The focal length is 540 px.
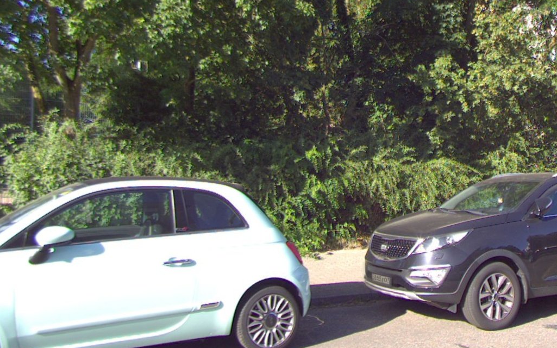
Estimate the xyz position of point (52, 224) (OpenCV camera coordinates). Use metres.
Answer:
(-1.59, 0.35, 4.12)

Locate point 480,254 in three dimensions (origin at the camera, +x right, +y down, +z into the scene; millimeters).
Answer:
(2084, 802, 5305)

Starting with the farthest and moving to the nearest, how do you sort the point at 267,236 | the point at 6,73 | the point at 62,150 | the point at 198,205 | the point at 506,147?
the point at 506,147
the point at 6,73
the point at 62,150
the point at 198,205
the point at 267,236

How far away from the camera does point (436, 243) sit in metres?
5.36

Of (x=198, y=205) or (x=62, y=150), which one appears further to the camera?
(x=62, y=150)

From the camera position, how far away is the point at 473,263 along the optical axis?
5188 millimetres

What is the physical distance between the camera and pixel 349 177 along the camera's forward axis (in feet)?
33.3

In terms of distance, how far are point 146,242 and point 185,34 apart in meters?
4.48

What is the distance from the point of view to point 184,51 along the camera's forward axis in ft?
27.4

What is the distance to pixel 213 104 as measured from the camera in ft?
32.7

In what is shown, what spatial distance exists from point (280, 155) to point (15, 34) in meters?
4.56

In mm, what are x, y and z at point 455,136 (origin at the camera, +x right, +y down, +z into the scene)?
(3917, -790, 11394)

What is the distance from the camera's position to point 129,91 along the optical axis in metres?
15.1

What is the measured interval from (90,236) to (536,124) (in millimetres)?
10169

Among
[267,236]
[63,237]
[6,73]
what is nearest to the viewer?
[63,237]

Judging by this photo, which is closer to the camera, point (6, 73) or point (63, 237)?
point (63, 237)

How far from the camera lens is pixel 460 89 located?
33.7ft

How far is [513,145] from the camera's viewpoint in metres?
11.1

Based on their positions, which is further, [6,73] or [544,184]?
[6,73]

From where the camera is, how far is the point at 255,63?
10.2 meters

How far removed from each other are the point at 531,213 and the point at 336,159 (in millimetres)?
5052

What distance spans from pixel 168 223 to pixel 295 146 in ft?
20.7

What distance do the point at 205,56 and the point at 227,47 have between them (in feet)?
1.31
